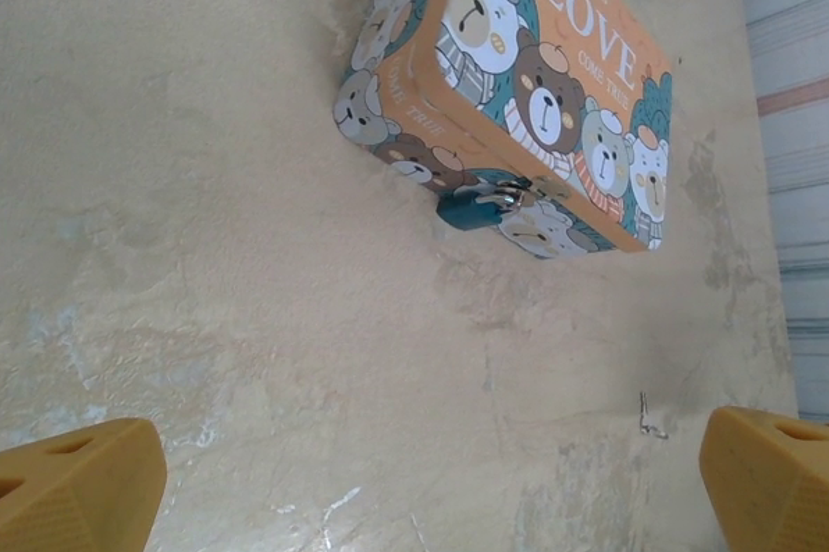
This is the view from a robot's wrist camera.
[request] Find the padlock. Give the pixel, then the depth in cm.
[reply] (472,203), 27.1 cm
